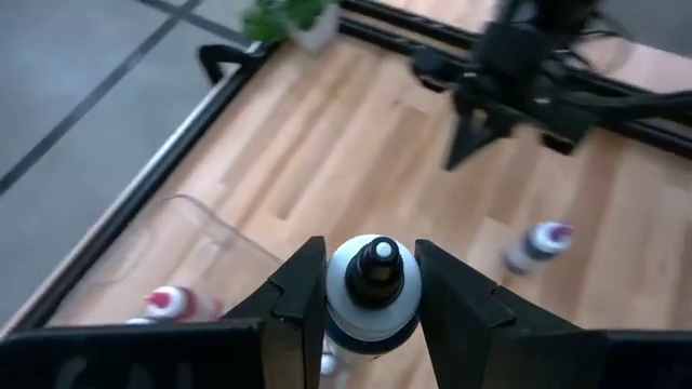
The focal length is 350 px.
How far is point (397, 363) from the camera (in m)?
0.384
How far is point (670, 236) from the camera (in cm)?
42.6
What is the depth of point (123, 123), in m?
1.611
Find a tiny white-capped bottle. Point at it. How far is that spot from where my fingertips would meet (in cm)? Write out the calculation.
Where the fingertips would meet: pixel (381, 258), depth ≈ 11.0 cm
Tiny white-capped bottle: pixel (544, 242), depth ≈ 33.5 cm
Forward = object depth − fingertip depth = 33.5 − 11.0 = 22.5 cm
Right of the fingertips ≈ 17.8 cm
Down from the fingertips ≈ 2.5 cm
Distance = √(forward² + right² + down²) = √(22.5² + 17.8² + 2.5²) = 28.8 cm
